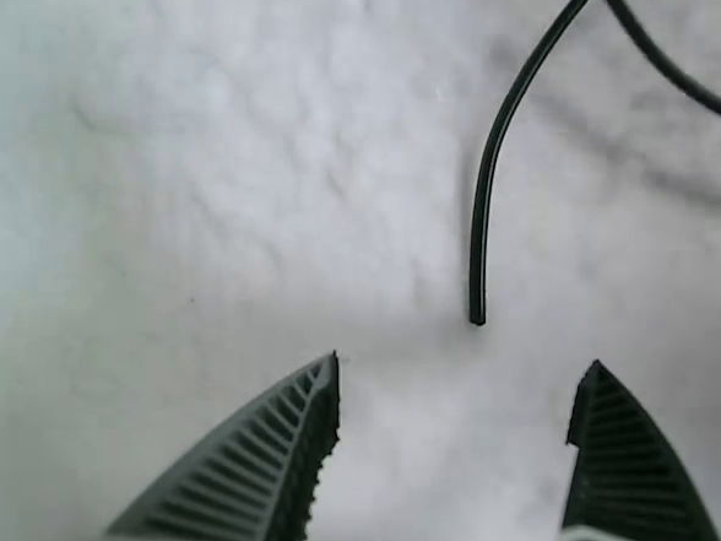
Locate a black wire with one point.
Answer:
(484, 184)

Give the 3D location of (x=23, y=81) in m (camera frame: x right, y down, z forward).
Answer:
(-0.108, -0.061, 0.180)

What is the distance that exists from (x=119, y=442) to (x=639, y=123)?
0.178 metres

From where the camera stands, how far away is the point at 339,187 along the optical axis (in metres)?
0.162

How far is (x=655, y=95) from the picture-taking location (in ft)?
0.477

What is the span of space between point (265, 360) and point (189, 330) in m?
0.026

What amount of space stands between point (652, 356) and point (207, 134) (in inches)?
5.57

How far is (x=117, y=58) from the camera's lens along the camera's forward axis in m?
0.174

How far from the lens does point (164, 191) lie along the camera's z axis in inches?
6.77

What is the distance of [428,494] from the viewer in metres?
0.158

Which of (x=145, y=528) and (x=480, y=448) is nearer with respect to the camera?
(x=145, y=528)

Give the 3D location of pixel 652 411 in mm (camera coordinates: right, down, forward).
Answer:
(78, 38, 147)

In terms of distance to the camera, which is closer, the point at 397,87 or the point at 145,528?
the point at 145,528

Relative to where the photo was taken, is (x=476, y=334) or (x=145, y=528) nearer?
(x=145, y=528)

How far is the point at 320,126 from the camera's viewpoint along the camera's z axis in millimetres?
162

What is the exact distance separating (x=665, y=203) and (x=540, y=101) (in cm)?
4.3

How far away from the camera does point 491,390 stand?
0.507ft

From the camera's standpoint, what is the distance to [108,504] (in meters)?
0.177
